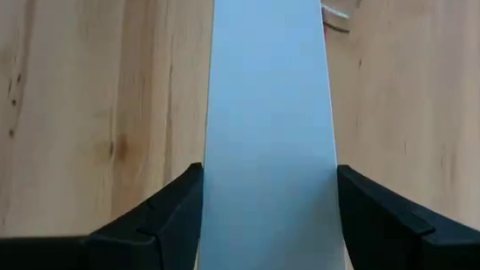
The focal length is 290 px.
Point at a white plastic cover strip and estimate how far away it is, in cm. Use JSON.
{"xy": [271, 241], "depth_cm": 9.3}
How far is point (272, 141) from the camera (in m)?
0.103
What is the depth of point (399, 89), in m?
0.232
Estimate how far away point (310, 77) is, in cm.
11.1
